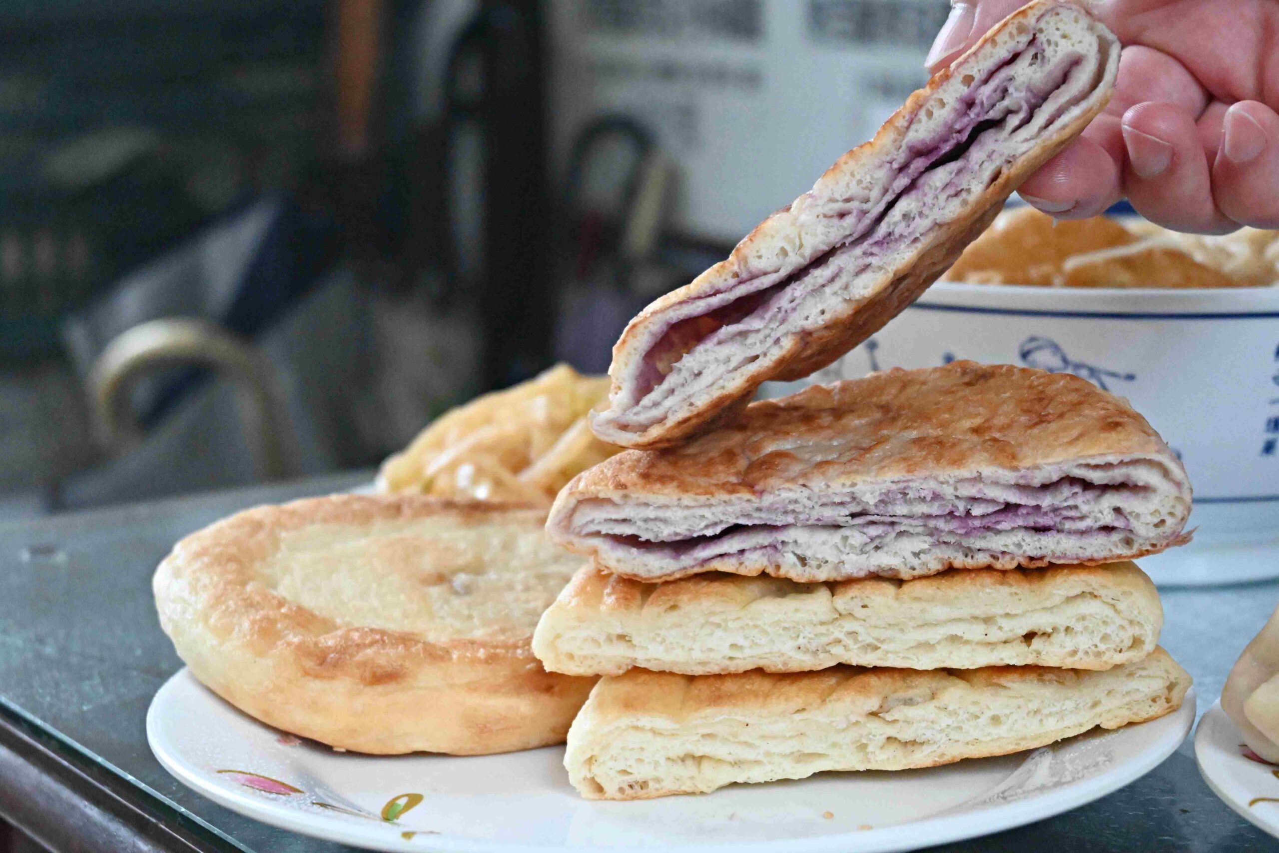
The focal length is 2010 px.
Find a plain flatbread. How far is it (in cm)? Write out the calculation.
Pixel: (851, 619)
Endpoints: (533, 634), (1163, 614)
Size in the image = sqrt((1163 - 533)**2 + (634 - 614)**2) = 630 px
True size ~ 12.3 cm
Distance from the camera = focal length * true size / size in the image = 2010 * 12.3 / 630 = 39.2 cm
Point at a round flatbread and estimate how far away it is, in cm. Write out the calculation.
Pixel: (376, 622)
Endpoints: (154, 587), (591, 679)
Size in the image = sqrt((591 - 154)**2 + (679 - 587)**2) = 447 px
True size ~ 9.5 cm
Distance from the camera = focal length * true size / size in the image = 2010 * 9.5 / 447 = 42.7 cm
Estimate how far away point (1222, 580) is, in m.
0.501
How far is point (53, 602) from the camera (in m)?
0.512
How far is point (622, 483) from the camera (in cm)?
39.2
